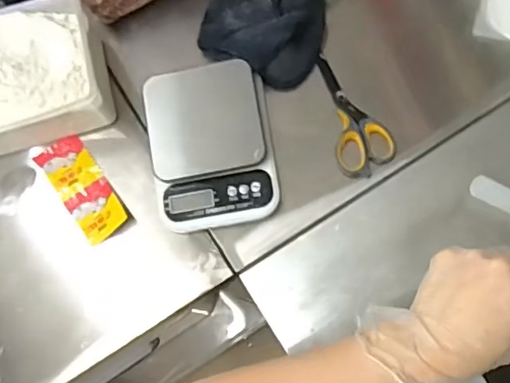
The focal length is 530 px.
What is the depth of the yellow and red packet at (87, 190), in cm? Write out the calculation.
Edges: (49, 144), (114, 234)
Physical size ≈ 14.1 cm
Size in the image = √((114 − 49)² + (234 − 144)²) = 111 px
Depth = focal length × physical size ÷ size in the image = 530 × 14.1 ÷ 111 = 67.3 cm
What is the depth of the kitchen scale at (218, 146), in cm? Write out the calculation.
Edges: (195, 67), (224, 226)
Physical size ≈ 19.9 cm
Size in the image = √((224 − 195)² + (226 − 67)²) = 162 px
Depth = focal length × physical size ÷ size in the image = 530 × 19.9 ÷ 162 = 65.1 cm
